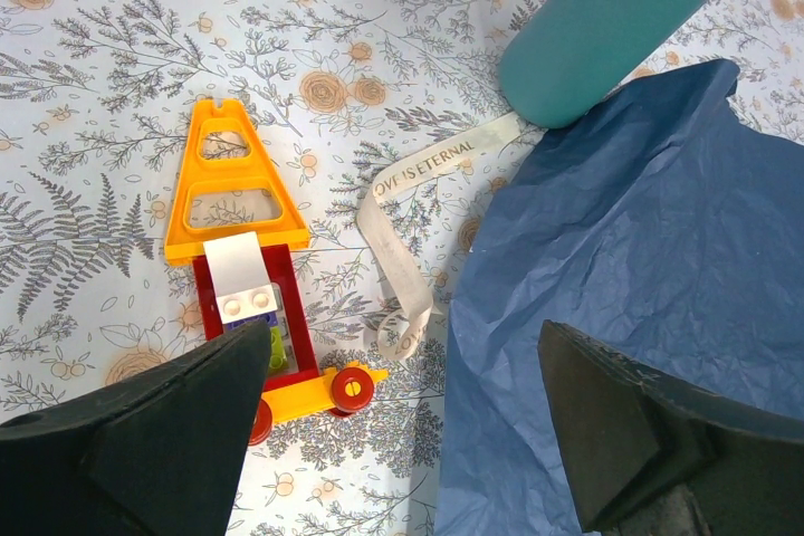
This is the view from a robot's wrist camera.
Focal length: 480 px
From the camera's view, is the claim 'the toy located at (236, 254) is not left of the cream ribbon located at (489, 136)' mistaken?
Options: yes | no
yes
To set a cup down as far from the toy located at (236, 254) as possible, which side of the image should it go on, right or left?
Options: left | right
right
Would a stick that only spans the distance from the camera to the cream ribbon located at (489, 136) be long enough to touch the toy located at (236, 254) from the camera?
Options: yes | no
yes
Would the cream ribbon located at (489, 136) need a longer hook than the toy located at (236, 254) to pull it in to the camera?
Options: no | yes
yes
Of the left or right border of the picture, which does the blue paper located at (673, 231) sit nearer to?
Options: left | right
right
